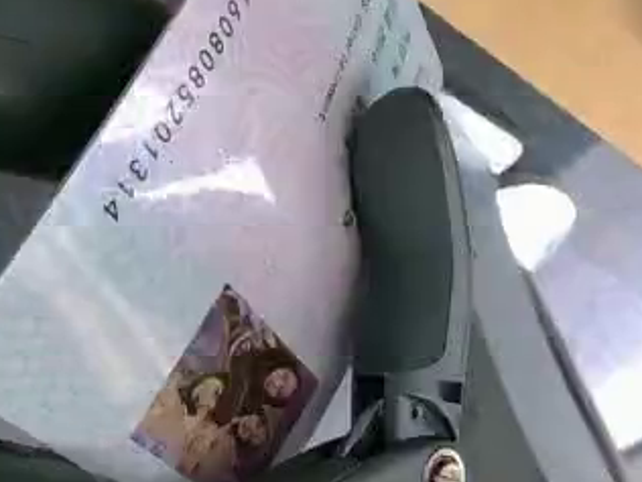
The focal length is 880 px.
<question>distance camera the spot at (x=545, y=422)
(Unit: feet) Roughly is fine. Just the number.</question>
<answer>4</answer>
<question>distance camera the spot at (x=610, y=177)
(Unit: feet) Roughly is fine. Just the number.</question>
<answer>6</answer>
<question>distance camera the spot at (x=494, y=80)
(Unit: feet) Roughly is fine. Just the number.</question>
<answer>5</answer>
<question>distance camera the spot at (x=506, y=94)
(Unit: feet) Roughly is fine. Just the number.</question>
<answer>5</answer>
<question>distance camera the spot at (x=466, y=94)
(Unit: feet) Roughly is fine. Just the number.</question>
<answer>5</answer>
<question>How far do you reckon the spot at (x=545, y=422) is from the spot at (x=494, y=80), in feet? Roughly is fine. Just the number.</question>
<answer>2</answer>
